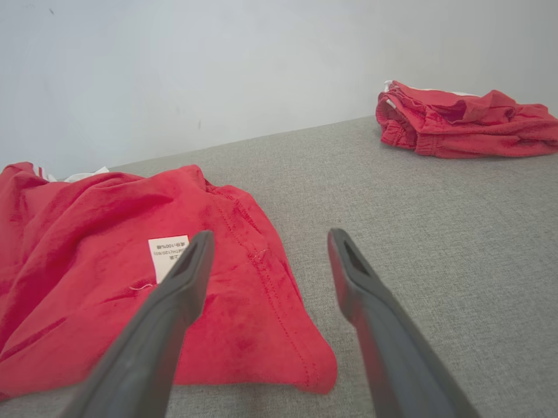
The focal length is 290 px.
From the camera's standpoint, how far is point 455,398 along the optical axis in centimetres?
5.0

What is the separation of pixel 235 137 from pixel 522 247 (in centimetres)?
55.3

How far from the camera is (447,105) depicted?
0.275 metres

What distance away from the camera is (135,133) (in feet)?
2.036

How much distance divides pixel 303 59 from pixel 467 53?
0.321 metres

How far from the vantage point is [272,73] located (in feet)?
1.899

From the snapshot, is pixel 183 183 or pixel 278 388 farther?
pixel 183 183

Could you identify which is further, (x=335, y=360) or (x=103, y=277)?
(x=103, y=277)

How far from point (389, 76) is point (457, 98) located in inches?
14.11

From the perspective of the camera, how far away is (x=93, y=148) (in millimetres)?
630

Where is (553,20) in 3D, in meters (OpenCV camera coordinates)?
(0.515, -0.357, 0.520)

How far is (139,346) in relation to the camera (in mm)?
60

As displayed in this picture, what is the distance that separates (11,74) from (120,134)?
217mm

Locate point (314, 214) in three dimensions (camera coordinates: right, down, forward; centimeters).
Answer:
(3.0, 0.5, 24.5)

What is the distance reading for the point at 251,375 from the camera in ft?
0.438

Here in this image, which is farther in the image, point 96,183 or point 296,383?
point 96,183

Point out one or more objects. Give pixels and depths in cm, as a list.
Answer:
- red hem (258, 325): 15.5 cm
- care label (166, 255): 18.6 cm

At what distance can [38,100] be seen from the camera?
0.573 meters
